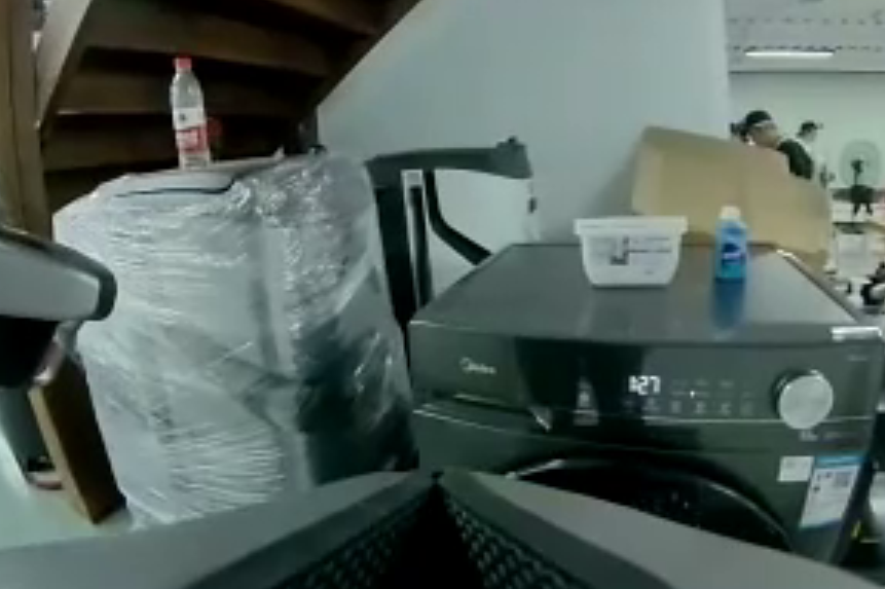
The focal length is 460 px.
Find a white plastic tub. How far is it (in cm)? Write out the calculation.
Location: (624, 251)
Edges: (581, 251), (679, 251)
Span in pixels = 679 − 581 = 98 px
Physical span ≈ 14.9 cm
Depth = focal length × physical span / span in pixels = 460 × 14.9 / 98 = 69.9 cm
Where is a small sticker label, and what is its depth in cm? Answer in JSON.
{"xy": [831, 488], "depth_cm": 42.5}
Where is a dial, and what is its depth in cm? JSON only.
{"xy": [803, 399], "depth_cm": 41.5}
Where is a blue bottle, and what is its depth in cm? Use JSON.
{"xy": [735, 245], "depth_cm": 64.9}
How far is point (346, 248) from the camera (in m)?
0.947
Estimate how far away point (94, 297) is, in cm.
18.3
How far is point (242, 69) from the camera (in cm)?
173.9
